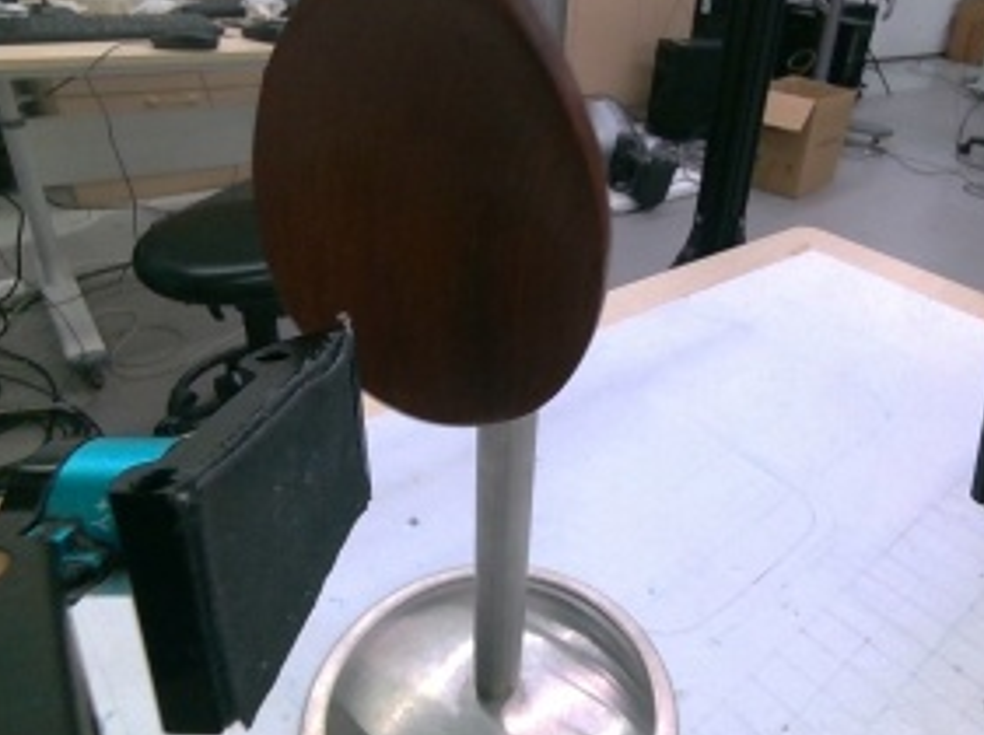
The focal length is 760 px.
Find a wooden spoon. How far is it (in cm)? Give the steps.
Position in the image: (428, 155)
Edge pixels: (257, 168), (600, 168)
Apparent size = 600 - 257 = 343 px
Physical size: about 6.1 cm
Distance = focal length * physical size / apparent size = 760 * 6.1 / 343 = 13.5 cm
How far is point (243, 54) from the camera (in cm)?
137.6
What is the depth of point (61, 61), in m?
1.219
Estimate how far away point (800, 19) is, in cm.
407.7
